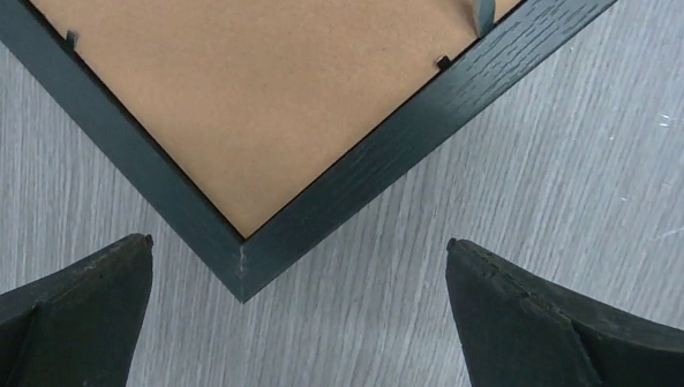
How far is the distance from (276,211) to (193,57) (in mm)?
65

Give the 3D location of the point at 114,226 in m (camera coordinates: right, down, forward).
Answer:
(-0.105, 0.015, 0.223)

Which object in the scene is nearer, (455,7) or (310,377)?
(455,7)

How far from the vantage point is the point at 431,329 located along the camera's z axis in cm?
21.4

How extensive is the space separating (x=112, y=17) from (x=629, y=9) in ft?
0.60

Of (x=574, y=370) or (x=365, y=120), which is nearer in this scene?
(x=574, y=370)

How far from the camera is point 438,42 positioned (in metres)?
0.17

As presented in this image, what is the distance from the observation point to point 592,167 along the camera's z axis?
0.19m

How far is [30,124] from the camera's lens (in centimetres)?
21.6

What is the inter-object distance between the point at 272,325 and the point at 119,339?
0.362 ft

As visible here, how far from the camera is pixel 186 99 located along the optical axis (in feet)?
0.60

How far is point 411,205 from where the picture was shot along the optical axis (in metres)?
0.20

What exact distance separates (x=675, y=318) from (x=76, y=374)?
0.683 ft

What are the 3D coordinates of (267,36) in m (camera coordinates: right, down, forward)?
(-0.027, -0.056, 0.174)

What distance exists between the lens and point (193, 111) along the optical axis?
184mm

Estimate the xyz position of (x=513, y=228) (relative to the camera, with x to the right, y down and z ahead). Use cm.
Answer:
(6.6, 1.4, 19.9)

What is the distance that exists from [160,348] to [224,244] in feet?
0.27

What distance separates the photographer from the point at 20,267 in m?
0.24

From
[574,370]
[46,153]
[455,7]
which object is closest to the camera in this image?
[574,370]

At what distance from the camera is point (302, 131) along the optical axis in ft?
0.59

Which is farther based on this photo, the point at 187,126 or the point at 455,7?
the point at 187,126

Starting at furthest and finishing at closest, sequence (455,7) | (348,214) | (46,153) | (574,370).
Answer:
(46,153), (348,214), (455,7), (574,370)

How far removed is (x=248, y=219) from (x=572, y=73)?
130mm
